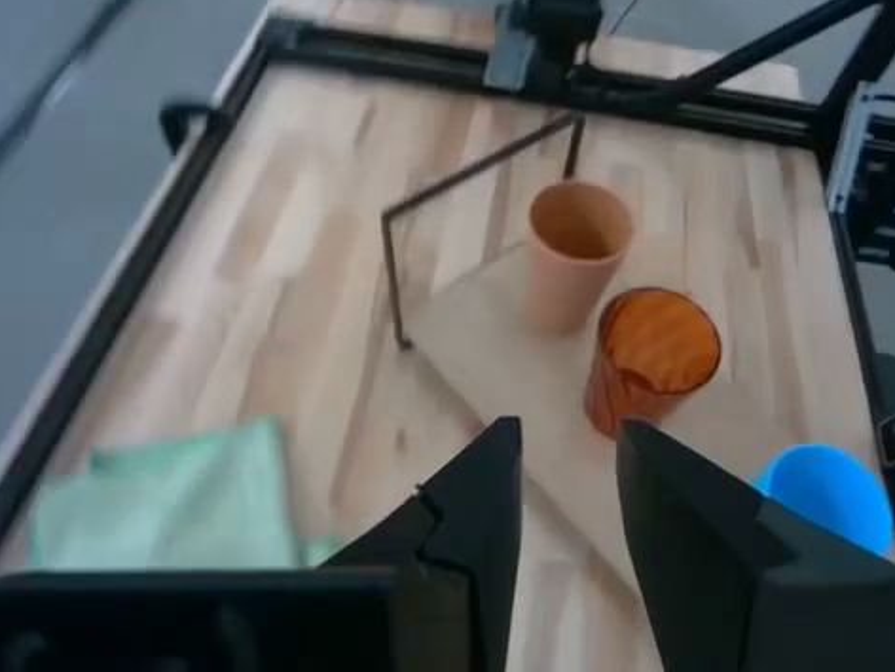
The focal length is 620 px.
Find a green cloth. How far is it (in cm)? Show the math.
Position in the image: (175, 504)
Endpoints: (38, 495), (284, 493)
Size in the image = √((284 - 38)² + (495 - 493)²) = 246 px
Actual size ≈ 18.9 cm
Depth = focal length × actual size / size in the image = 620 × 18.9 / 246 = 47.6 cm
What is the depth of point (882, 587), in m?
0.041
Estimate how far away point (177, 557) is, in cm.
46.0
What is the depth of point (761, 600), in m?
0.057
